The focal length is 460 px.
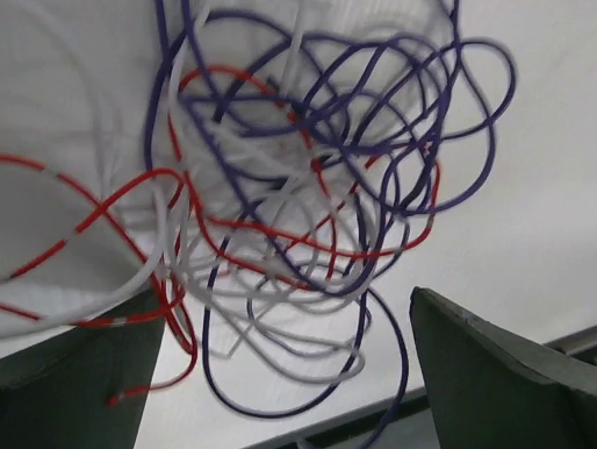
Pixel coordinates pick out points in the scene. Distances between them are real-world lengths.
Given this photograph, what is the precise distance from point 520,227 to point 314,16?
166 mm

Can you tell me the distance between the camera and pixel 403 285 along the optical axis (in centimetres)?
21.3

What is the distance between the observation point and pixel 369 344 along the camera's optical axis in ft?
0.773

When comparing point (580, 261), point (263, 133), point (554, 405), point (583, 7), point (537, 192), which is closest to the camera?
point (554, 405)

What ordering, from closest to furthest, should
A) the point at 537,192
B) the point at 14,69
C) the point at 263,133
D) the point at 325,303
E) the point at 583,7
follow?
1. the point at 14,69
2. the point at 263,133
3. the point at 583,7
4. the point at 325,303
5. the point at 537,192

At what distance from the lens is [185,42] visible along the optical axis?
102mm

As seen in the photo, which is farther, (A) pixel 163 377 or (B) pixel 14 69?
(A) pixel 163 377

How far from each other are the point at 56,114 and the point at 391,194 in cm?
11.0

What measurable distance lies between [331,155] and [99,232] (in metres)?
0.070

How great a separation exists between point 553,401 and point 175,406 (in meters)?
0.162

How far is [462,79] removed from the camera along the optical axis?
14.8 cm

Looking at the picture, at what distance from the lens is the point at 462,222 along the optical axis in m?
0.201

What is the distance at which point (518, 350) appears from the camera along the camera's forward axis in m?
0.090

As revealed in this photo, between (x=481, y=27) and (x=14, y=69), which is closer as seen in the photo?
(x=14, y=69)

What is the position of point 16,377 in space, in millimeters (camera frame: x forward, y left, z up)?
(74, 47, -26)

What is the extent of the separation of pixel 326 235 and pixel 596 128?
0.136 meters

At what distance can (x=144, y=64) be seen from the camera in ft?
0.332

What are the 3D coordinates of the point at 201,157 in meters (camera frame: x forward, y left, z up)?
(0.120, 0.026, 0.017)

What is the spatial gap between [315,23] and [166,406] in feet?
0.517

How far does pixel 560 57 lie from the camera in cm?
16.3

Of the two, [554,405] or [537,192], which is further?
[537,192]

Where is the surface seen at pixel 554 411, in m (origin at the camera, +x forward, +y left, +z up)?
(0.067, -0.038, -0.028)

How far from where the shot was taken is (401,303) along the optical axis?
8.75 inches
